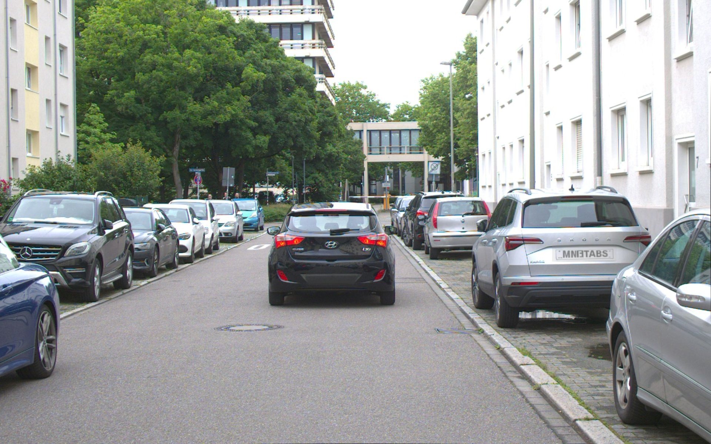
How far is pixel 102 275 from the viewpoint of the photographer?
65.6ft

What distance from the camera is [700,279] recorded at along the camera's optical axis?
731 cm

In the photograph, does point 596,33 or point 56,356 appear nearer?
point 56,356

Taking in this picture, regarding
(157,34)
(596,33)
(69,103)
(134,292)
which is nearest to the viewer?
(134,292)

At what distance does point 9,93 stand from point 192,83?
2829cm

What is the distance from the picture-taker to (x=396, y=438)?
8079mm

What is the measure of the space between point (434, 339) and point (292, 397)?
4.26 m

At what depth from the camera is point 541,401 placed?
9598mm

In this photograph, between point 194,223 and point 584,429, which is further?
point 194,223

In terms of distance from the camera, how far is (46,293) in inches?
427

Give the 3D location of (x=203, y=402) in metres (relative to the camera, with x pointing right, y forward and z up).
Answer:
(-1.13, 9.56, -1.38)

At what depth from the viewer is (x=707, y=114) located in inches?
866

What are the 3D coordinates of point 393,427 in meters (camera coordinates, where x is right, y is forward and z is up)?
(0.27, 8.55, -1.41)

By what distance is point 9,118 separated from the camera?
47881mm

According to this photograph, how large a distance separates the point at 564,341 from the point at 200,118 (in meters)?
65.6

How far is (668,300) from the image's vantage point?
7.42m

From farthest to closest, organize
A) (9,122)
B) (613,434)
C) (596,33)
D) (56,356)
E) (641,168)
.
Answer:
(9,122)
(596,33)
(641,168)
(56,356)
(613,434)

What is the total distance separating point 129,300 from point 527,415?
1207 cm

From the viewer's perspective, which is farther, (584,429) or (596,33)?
(596,33)

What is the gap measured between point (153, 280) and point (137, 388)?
14.7 meters

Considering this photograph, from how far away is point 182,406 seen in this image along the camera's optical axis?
9237 millimetres

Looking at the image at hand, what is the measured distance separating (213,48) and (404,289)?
188 feet

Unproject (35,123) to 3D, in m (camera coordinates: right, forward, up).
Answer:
(-12.90, 51.55, 3.81)
